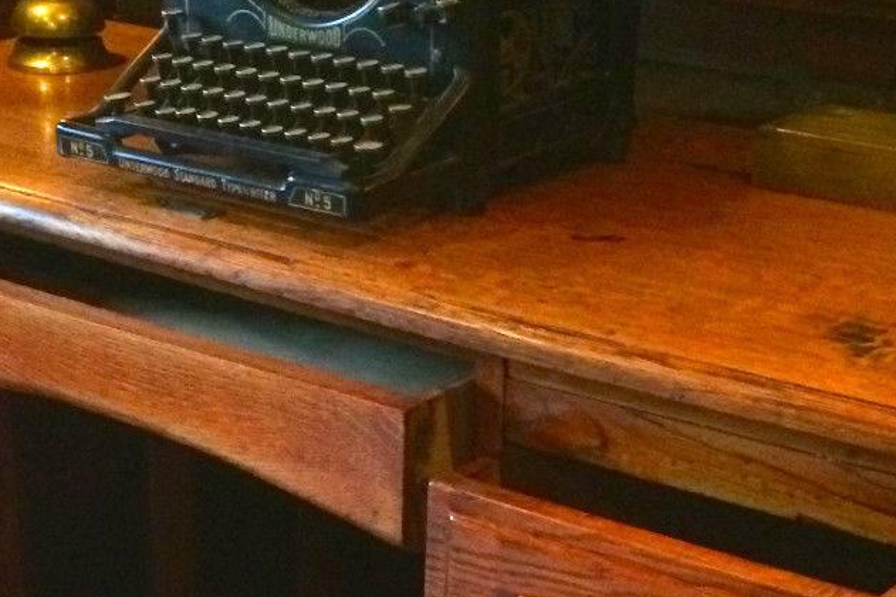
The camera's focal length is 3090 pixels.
- the open wooden drawer at [178, 367] range from camera (centimetres): 231
- depth to the brass box at [868, 158] (centimetres): 238
- the typewriter keyboard at [274, 98] observed depth (centimetres): 243
- sensor-to-point at [416, 115] distance (centimetres): 235
- the brass box at [868, 158] → the typewriter keyboard at [274, 98] length (centimetres): 46
- camera depth of the point at [132, 378] (centimetres): 235
- viewer distance to the point at [619, 439] (centimetres): 219
